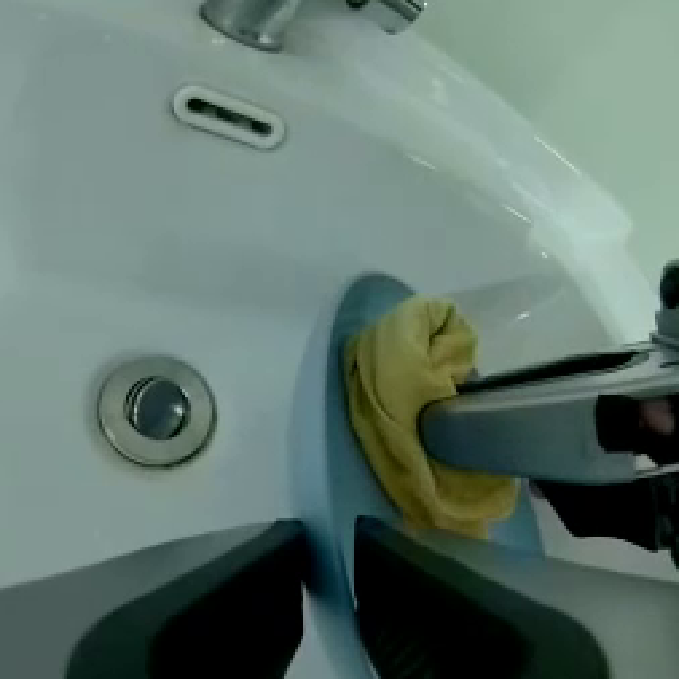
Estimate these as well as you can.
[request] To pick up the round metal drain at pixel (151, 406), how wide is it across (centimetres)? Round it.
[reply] about 6 cm
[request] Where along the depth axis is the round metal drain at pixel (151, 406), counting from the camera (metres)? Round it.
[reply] about 0.21 m
